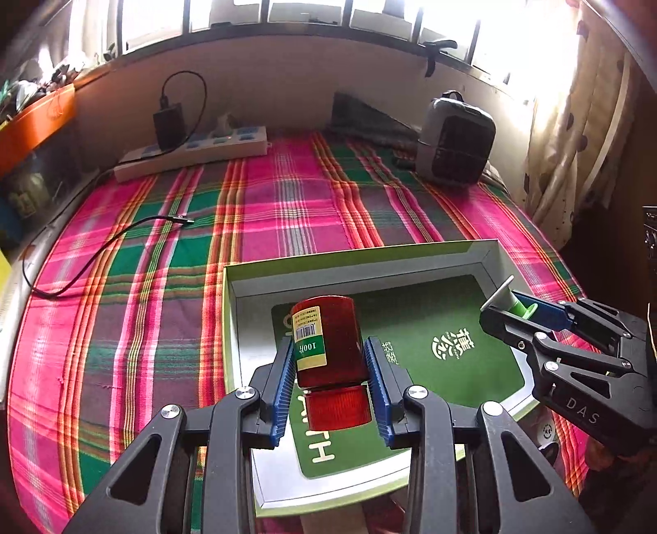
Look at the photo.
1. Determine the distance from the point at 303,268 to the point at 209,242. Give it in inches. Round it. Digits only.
4
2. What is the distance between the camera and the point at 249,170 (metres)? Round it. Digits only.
0.30
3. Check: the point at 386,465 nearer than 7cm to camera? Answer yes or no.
No.
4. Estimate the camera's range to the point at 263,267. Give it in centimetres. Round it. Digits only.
16
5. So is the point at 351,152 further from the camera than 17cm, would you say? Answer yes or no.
Yes.
